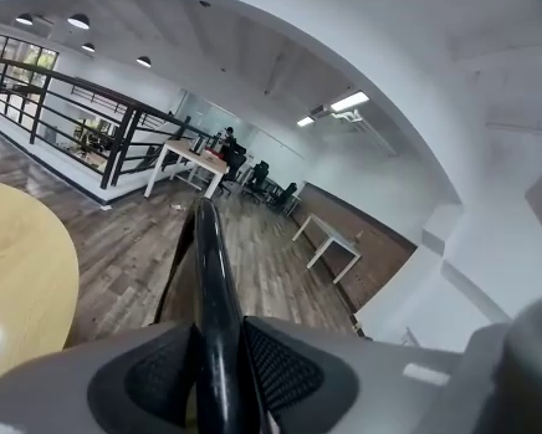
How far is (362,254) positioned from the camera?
3420mm

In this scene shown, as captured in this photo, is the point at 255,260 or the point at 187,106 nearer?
the point at 255,260

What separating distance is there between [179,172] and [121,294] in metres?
3.156

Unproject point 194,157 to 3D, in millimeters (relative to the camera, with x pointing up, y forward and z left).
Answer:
(695, 1957, 838)

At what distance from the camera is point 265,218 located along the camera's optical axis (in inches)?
182.72

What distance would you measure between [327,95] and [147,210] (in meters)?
4.963

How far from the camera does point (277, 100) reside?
5.873m

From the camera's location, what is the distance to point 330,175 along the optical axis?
5777 mm

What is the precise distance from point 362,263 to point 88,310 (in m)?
3.742

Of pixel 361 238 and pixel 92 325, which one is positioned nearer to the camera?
pixel 92 325

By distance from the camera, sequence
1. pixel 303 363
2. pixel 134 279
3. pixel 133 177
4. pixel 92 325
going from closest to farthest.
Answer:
pixel 303 363 → pixel 92 325 → pixel 134 279 → pixel 133 177

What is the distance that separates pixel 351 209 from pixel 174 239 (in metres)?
3.881

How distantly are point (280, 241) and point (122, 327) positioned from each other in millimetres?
3147

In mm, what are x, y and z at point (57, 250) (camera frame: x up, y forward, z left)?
(-61, 208, 399)

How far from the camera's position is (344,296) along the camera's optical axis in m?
3.165

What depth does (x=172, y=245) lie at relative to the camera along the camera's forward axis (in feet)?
5.056

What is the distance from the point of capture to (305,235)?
538.2 centimetres

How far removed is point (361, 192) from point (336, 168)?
1.655 meters

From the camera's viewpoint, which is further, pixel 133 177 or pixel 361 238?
pixel 361 238

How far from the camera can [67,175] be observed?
3.742 feet

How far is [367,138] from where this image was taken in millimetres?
4988

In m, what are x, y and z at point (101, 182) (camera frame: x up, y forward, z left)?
(0.371, 1.316, 1.587)

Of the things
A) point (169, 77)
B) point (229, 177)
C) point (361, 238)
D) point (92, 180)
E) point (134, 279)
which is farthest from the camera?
point (169, 77)
